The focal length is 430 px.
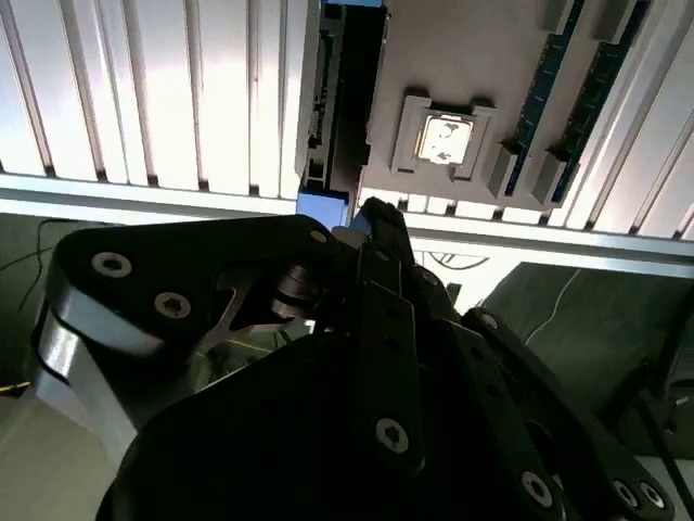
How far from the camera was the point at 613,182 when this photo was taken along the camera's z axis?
0.339m

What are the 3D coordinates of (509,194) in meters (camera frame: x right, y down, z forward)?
(0.118, -0.046, 0.309)

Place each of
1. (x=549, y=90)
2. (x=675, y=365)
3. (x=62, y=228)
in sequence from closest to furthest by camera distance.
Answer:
(x=549, y=90) → (x=62, y=228) → (x=675, y=365)

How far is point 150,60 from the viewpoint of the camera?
0.290 metres

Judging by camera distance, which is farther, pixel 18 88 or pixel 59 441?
pixel 59 441

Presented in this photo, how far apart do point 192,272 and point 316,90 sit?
9.9 centimetres

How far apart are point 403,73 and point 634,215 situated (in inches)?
9.03

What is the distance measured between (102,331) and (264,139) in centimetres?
27.1

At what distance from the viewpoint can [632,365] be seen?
1.662 meters

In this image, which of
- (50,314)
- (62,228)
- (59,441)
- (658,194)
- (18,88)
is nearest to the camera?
(50,314)

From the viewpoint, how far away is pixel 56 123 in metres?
0.312

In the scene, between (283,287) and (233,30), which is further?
(233,30)

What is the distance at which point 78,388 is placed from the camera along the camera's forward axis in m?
0.075

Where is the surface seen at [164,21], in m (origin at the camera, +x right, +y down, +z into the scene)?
(-0.118, -0.155, 0.277)

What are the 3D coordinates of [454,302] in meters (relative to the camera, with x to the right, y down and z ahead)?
(0.376, 0.151, 1.476)

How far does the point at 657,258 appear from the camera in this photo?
379 mm

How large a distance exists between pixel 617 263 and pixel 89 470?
66.12 inches

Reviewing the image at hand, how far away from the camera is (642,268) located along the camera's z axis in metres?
0.384

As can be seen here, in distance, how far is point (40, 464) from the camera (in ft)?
4.503

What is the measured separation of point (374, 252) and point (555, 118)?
24.7cm

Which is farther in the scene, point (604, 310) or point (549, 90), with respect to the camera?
point (604, 310)

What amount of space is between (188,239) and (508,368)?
0.083m

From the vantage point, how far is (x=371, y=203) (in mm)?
164
